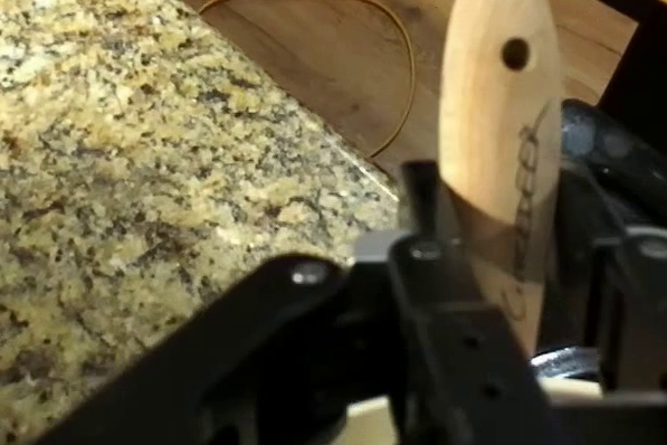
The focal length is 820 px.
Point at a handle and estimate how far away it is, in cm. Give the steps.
Position in the image: (503, 86)
Opposite edges: (439, 145), (560, 150)
Span in the image = sqrt((560 - 439)^2 + (150 - 145)^2) = 121 px
Physical span ≈ 2.2 cm
Depth = focal length * physical span / span in the image = 820 * 2.2 / 121 = 14.9 cm
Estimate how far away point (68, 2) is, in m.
0.464
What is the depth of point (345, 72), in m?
1.463
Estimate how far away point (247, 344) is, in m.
0.103
